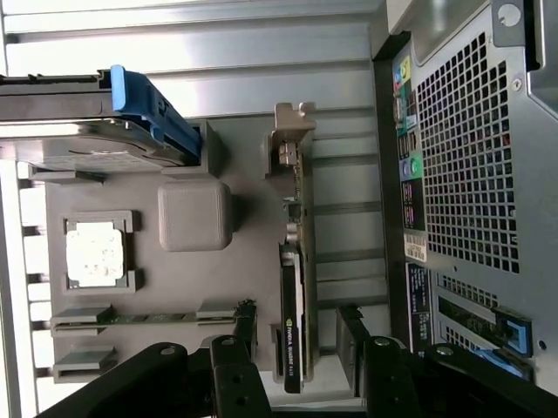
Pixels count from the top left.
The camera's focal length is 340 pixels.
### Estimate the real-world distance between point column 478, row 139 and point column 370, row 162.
Roughly 122 millimeters in a straight line.

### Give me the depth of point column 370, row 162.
Around 288 millimeters.

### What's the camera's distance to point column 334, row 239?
The depth is 289 millimeters.

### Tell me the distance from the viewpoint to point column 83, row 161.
I'd estimate 202 millimeters.

